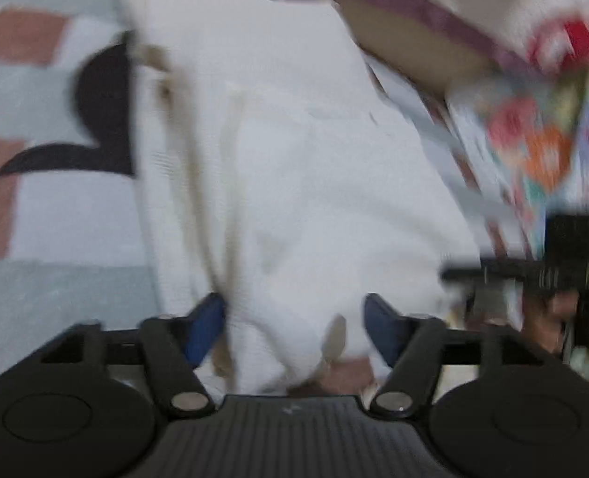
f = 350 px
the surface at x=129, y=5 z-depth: 221 millimetres
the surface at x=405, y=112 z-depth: 454 millimetres
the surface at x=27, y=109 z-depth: 146 millimetres
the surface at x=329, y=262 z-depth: 212 millimetres
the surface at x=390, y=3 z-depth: 429 millimetres
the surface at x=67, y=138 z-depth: 157 millimetres
